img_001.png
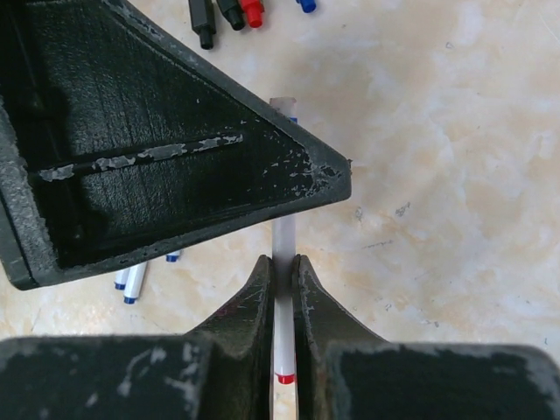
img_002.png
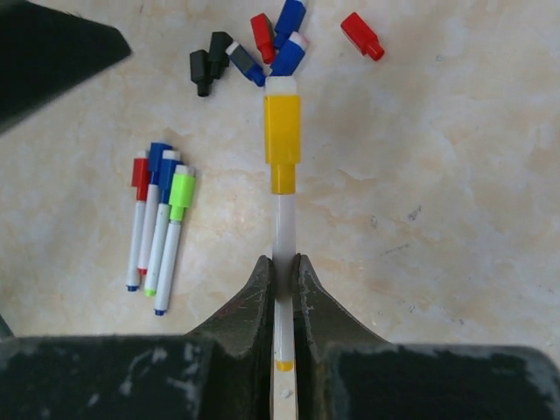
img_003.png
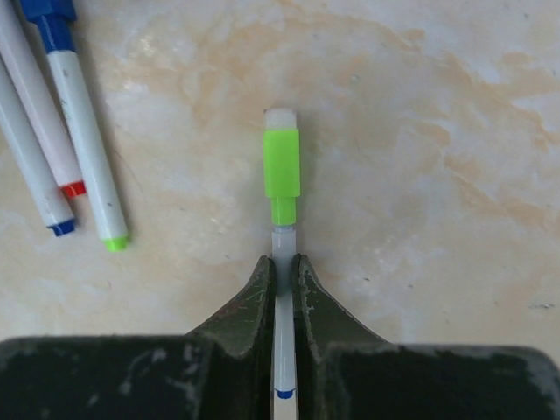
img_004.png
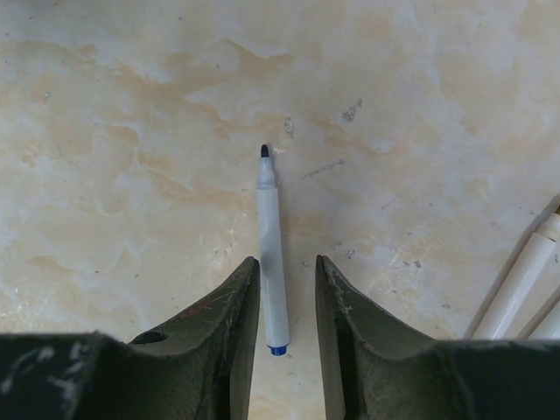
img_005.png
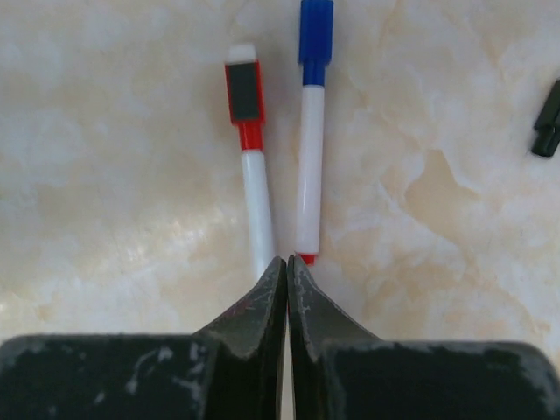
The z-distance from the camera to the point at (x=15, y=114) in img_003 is 14.3 cm.
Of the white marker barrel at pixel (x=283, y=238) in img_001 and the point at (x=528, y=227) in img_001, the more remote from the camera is the point at (x=528, y=227) in img_001.
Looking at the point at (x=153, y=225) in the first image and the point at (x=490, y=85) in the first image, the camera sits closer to the point at (x=153, y=225) in the first image.
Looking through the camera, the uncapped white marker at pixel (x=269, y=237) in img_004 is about 15.7 cm away.
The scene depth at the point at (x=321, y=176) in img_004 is 15.3 cm.
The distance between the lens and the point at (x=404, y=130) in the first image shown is 21.9 cm.
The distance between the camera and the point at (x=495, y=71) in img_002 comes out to 21.6 cm.
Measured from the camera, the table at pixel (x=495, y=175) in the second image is 21.1 cm away.
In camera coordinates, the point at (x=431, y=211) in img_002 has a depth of 22.4 cm.
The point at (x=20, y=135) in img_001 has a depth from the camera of 7.9 cm.
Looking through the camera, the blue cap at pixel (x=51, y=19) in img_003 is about 13.0 cm away.
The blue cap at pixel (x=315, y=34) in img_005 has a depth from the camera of 14.5 cm.
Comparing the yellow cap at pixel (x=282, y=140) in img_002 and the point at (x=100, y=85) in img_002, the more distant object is the point at (x=100, y=85) in img_002.
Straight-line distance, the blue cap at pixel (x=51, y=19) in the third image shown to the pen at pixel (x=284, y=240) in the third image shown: 10.9 cm.
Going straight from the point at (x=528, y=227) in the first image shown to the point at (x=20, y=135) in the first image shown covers 22.3 cm.
